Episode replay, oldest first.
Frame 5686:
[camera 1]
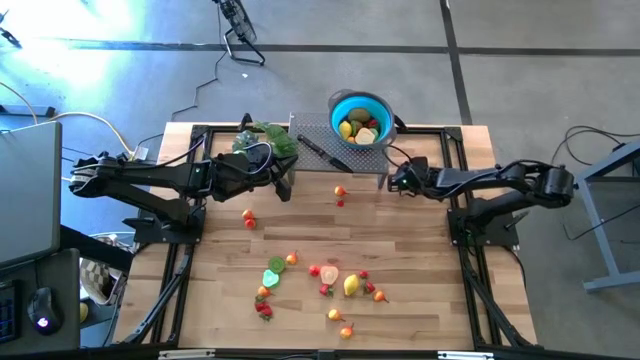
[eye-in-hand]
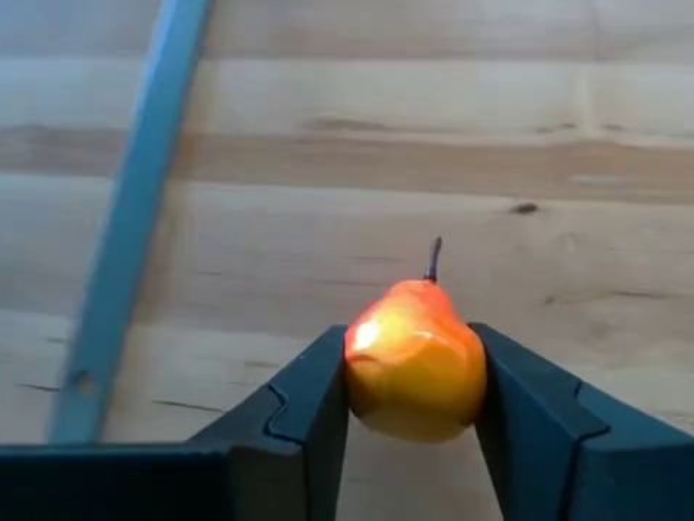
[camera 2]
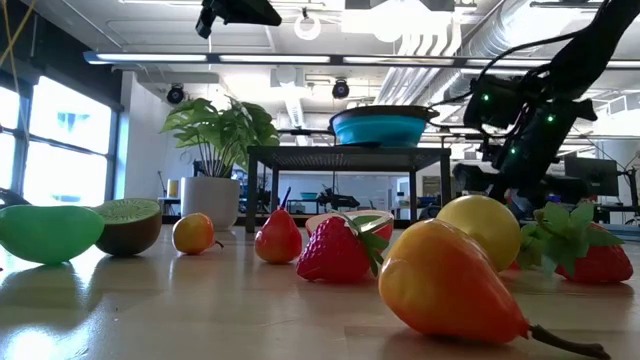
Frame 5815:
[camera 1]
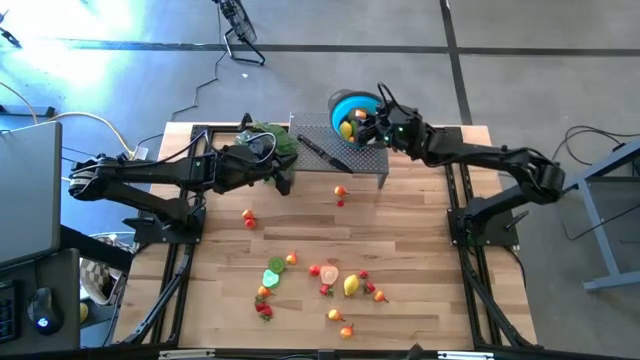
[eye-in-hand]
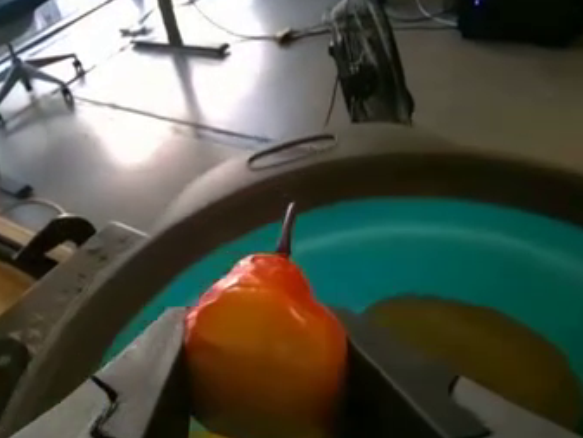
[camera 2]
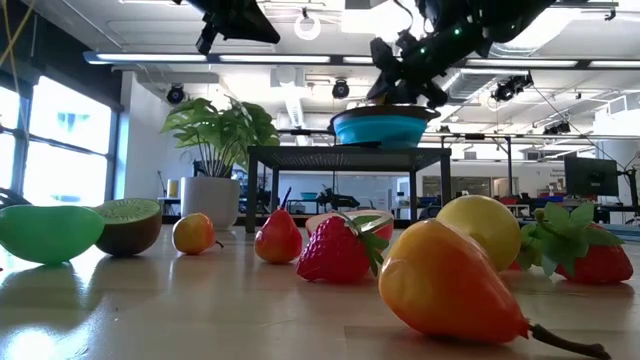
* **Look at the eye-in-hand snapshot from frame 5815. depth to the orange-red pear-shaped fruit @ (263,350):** 8.5 cm
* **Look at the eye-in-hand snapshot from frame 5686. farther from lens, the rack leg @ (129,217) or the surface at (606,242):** The rack leg @ (129,217)
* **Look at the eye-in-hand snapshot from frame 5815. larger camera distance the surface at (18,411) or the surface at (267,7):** The surface at (267,7)
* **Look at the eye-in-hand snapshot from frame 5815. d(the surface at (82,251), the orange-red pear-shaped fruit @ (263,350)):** 26.2 cm
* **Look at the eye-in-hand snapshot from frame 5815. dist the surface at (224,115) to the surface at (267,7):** 119.2 cm
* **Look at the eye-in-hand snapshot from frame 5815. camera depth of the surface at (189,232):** 19.3 cm
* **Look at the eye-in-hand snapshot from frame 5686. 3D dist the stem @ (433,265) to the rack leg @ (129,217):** 8.9 cm
